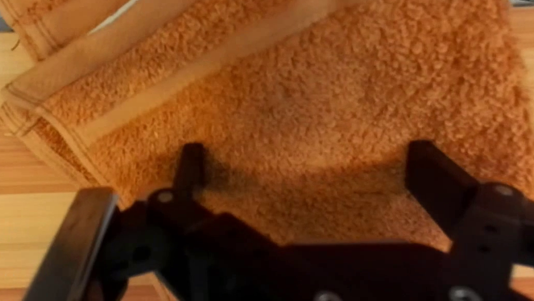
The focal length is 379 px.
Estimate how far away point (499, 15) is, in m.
0.138
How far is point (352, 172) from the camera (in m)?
0.158
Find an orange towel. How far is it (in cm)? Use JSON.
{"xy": [306, 99], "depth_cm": 14.9}
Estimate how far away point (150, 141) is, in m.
0.158
